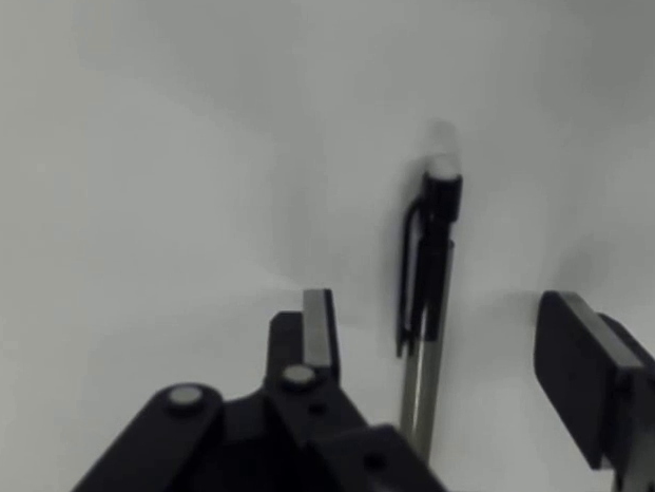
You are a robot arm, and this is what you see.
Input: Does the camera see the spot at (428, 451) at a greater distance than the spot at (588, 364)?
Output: yes
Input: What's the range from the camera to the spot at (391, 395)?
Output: The spot at (391, 395) sits about 18.2 cm away.
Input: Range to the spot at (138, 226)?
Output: 16.7 cm from the camera.
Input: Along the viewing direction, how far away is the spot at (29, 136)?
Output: 15.9 cm.
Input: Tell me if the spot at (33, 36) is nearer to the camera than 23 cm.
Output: yes
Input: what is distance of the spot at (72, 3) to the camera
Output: Its depth is about 14.9 cm.
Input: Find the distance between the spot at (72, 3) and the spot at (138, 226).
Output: I get 5.0 cm.
